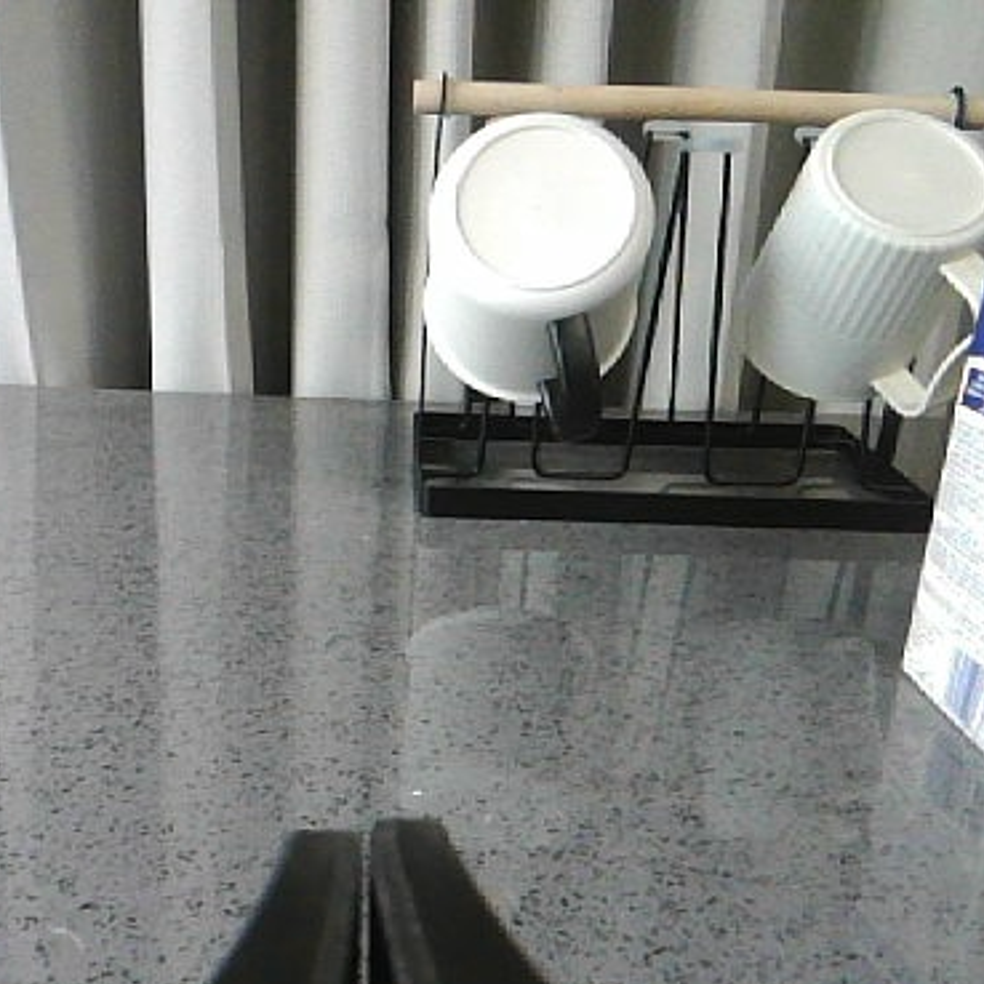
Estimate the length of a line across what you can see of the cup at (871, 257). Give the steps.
True span ~ 11.5 cm
Edges: (836, 399), (907, 112)
Span in pixels = sqrt((907 - 836)**2 + (399 - 112)**2) = 296 px
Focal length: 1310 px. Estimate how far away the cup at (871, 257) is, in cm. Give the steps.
Depth = focal length * true span / span in pixels = 1310 * 11.5 / 296 = 50.9 cm
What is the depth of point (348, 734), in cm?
38.9
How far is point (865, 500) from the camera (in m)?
0.568
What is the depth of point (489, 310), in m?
0.500
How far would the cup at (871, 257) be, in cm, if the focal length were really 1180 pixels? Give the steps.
Depth = focal length * true span / span in pixels = 1180 * 11.5 / 296 = 45.8 cm
